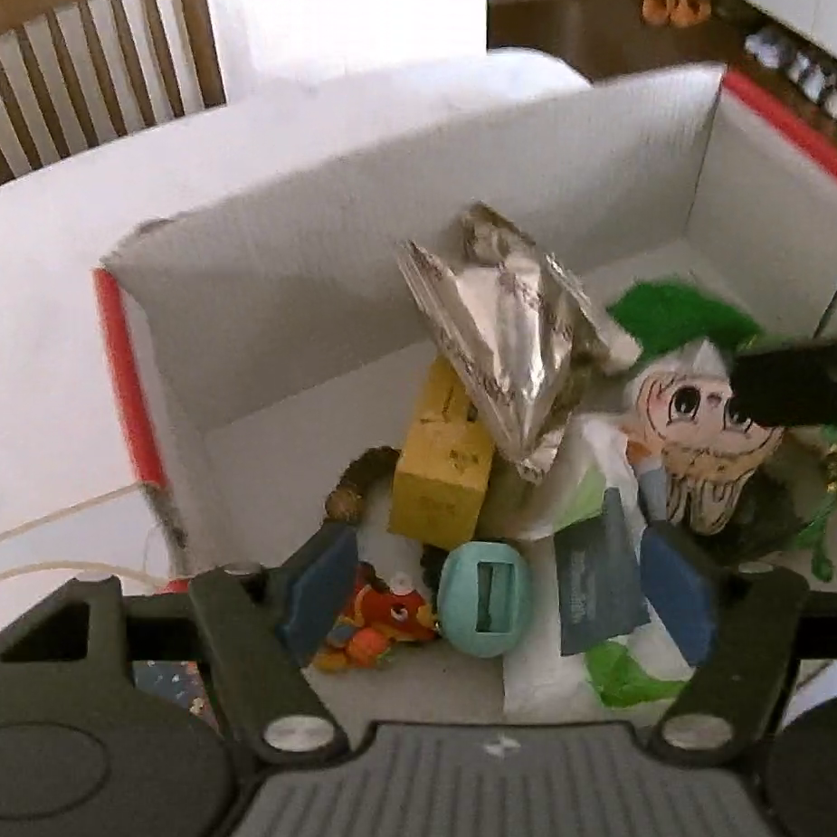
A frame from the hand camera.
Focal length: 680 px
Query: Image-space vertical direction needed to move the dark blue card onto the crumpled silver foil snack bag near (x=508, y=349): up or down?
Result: up
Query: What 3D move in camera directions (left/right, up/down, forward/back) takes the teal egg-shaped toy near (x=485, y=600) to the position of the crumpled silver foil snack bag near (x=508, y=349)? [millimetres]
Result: right 8 millimeters; up 84 millimeters; forward 22 millimeters
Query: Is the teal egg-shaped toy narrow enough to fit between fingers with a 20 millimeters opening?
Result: no
